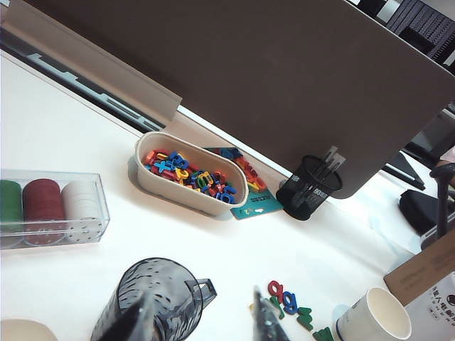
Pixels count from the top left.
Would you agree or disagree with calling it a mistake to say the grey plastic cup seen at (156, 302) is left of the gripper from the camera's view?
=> disagree
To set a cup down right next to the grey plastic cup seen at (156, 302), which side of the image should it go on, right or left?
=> left
